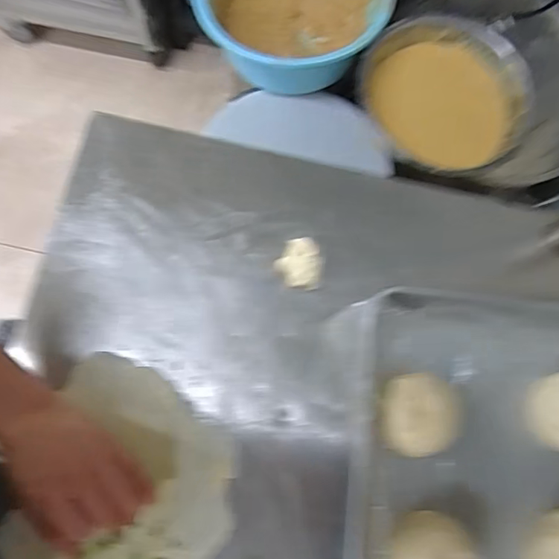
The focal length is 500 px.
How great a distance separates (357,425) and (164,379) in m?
0.186

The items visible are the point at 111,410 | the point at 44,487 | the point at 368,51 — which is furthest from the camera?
the point at 368,51

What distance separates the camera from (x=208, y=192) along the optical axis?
1.691 feet

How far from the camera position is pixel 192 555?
43.0cm

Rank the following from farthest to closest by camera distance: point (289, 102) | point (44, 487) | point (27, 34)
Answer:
1. point (27, 34)
2. point (289, 102)
3. point (44, 487)

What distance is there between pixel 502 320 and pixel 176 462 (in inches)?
13.16

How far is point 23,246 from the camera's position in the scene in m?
1.376

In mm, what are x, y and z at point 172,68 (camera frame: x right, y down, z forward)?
(-329, -646, 1530)

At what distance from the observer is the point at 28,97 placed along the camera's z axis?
1.481 m

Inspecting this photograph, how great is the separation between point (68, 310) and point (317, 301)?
0.789 ft

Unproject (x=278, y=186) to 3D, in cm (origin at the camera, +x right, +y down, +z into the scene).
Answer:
(-0.2, -9.7, 51.9)

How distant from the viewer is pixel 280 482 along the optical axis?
44.7cm

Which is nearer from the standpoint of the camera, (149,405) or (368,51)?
(149,405)

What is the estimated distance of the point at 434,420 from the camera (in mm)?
433

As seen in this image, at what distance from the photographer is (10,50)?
1.539 metres

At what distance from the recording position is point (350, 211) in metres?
0.515

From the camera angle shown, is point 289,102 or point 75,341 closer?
point 75,341

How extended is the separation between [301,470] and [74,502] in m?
0.192

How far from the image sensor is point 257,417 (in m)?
0.468

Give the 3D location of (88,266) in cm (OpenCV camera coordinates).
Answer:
(-18.9, -1.3, 48.9)

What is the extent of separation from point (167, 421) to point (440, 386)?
254 mm

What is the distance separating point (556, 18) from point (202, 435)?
42.41 inches

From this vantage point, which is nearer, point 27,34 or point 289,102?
point 289,102
